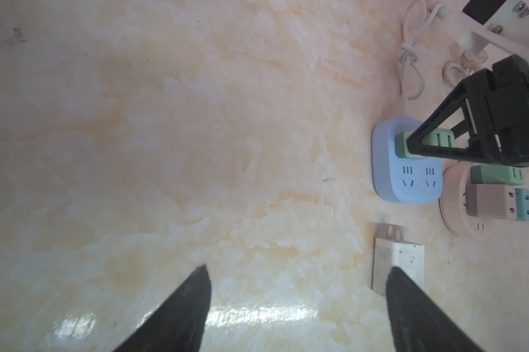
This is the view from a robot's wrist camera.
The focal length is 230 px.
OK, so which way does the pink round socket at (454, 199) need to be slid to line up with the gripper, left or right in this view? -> left
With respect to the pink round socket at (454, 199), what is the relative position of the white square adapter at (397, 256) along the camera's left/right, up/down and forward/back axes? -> left by 113 mm, down by 42 mm and back by 75 mm
